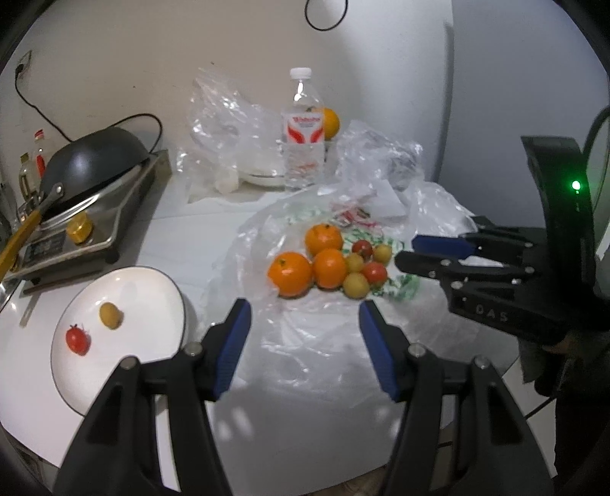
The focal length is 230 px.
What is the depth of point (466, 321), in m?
0.193
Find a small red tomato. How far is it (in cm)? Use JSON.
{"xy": [373, 271], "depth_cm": 23.3}
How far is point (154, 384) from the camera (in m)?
0.060
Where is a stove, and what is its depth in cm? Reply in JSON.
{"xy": [113, 207], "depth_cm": 24.3}
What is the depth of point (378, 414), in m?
0.136
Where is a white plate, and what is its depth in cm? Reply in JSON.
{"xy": [151, 331], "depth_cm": 18.1}
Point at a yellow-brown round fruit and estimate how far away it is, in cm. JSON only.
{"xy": [357, 288], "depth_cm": 21.8}
